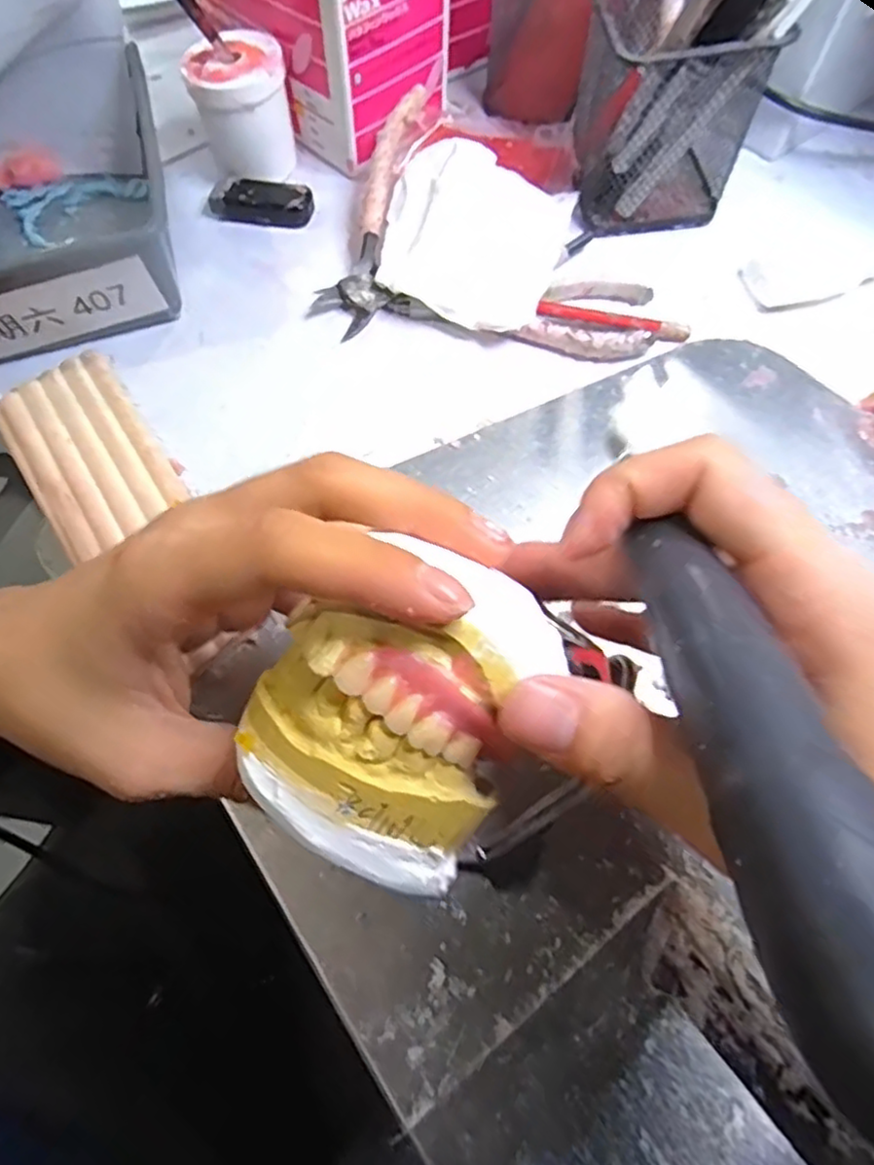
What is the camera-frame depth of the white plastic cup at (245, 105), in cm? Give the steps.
Edges: (229, 30), (250, 179)
True size across the view ≈ 8.8 cm
Size in the image = √((250 - 229)² + (179 - 30)²) = 150 px
Focal length ≈ 670 px
Distance from the camera = focal length × true size / size in the image = 670 × 8.8 / 150 = 39.3 cm
